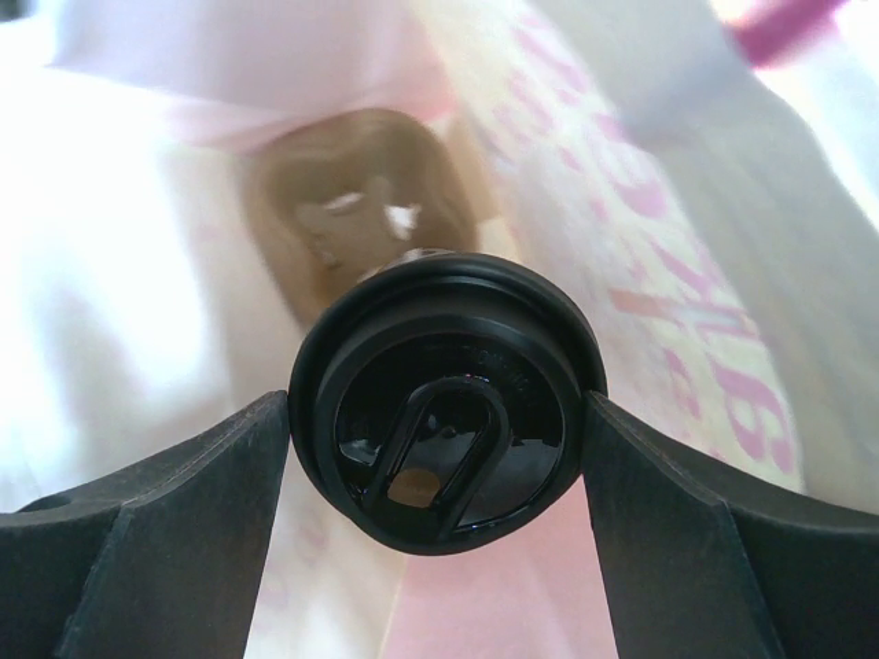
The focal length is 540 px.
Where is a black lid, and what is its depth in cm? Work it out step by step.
Position in the image: (441, 380)
Edge pixels: (318, 487), (578, 313)
Apparent size = sqrt((578 - 318)**2 + (487 - 313)**2) = 313 px
True size ~ 8.4 cm
Distance from the camera = focal length * true size / apparent size = 540 * 8.4 / 313 = 14.5 cm
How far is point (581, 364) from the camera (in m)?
0.145
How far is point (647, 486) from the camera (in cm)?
9.8
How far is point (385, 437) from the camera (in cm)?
14.0
